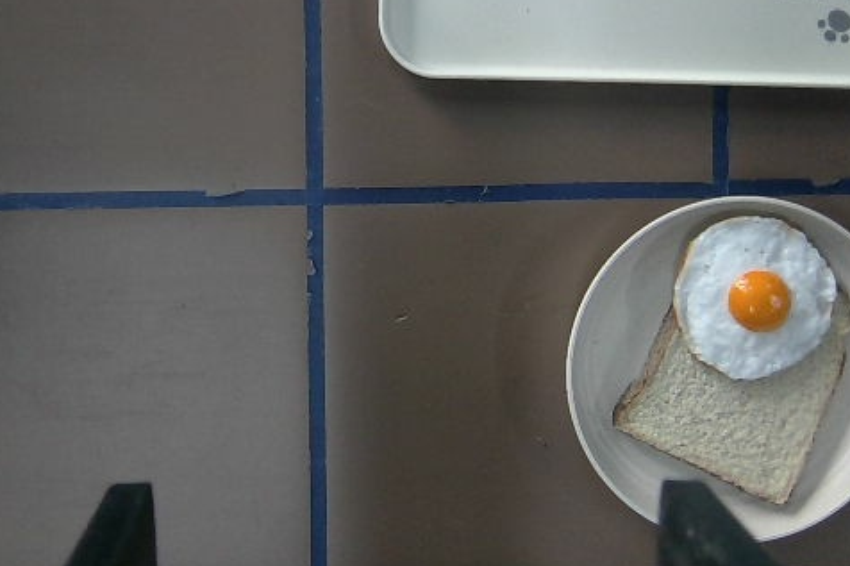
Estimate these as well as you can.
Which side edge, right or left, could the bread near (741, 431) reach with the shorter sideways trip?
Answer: Right.
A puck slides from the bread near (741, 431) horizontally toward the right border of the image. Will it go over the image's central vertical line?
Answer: No.
